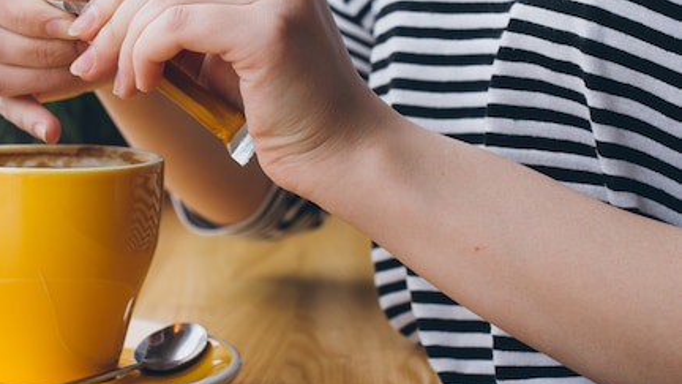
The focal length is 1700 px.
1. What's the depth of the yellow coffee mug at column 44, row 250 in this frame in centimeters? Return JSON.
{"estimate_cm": 67.5}
